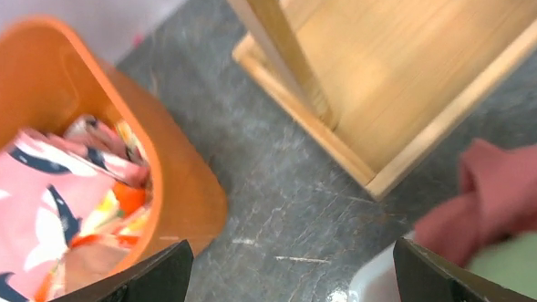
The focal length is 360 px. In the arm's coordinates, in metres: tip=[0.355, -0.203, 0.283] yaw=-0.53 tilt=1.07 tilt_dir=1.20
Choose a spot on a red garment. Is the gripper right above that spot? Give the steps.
Red garment: at (526, 189)
Where the gripper would land: (360, 258)
Gap right in the image ≈ 0.124 m
Gap up in the image ≈ 0.040 m
Image right, in the arm's axes = (cos(yaw), sin(yaw)) = (cos(-0.53), sin(-0.53)) = (0.863, -0.506)
Image up, in the arm's axes = (-sin(yaw), cos(yaw)) = (0.506, 0.863)
Move = gap right · image right + gap up · image up = 0.124 · (0.863, -0.506) + 0.040 · (0.506, 0.863) = (0.127, -0.028) m
Goal = tip + move = (0.355, -0.203) + (0.127, -0.028) = (0.482, -0.231) m
Length of the move = √(0.127² + (-0.028)²) = 0.130 m
Lined up (within 0.02 m)? 0.130 ≥ 0.02, so no
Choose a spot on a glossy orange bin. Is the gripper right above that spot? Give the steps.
Glossy orange bin: at (52, 80)
Where the gripper would land: (360, 258)
Gap right in the image ≈ -0.328 m
Gap up in the image ≈ 0.200 m
Image right, in the arm's axes = (cos(yaw), sin(yaw)) = (cos(-0.53), sin(-0.53)) = (0.863, -0.506)
Image up, in the arm's axes = (-sin(yaw), cos(yaw)) = (0.506, 0.863)
Move = gap right · image right + gap up · image up = -0.328 · (0.863, -0.506) + 0.200 · (0.506, 0.863) = (-0.182, 0.339) m
Goal = tip + move = (0.355, -0.203) + (-0.182, 0.339) = (0.173, 0.136) m
Length of the move = √((-0.182)² + 0.339²) = 0.385 m
Lined up (within 0.02 m)? 0.385 ≥ 0.02, so no
